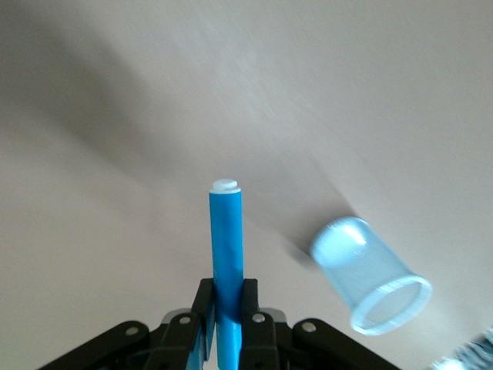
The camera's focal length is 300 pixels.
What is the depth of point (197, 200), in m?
0.28
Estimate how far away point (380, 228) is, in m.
0.39
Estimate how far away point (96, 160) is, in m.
0.23
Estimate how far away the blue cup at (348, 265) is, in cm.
32.1
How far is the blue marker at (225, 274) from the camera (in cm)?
14.0
